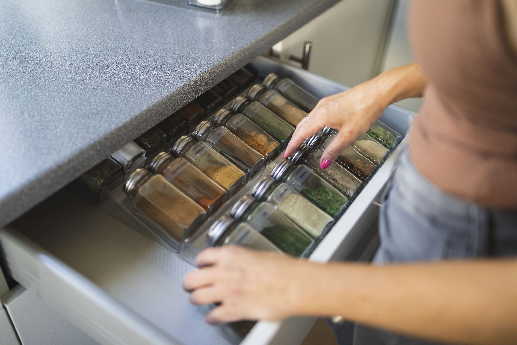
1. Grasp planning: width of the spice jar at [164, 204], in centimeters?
Best guess: 4.6 centimeters.
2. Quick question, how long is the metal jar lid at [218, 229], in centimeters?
My estimate is 3.7 centimeters.
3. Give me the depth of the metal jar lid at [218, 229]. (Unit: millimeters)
About 563 millimeters.
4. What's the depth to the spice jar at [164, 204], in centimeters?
It's roughly 58.2 centimeters from the lens.
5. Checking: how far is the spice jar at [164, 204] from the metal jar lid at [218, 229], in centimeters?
The distance is about 7.2 centimeters.
